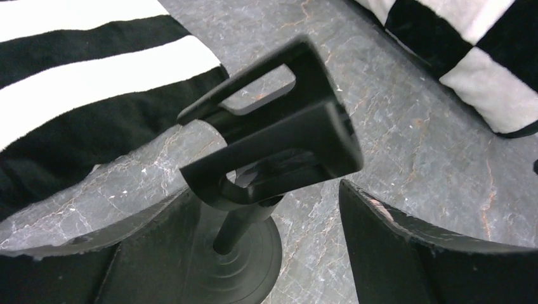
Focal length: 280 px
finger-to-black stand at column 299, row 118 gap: 7.6 cm.
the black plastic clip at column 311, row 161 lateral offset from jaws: Right 1.4 cm.
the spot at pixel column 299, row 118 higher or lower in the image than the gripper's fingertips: Higher.
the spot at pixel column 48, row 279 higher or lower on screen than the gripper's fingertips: Lower.
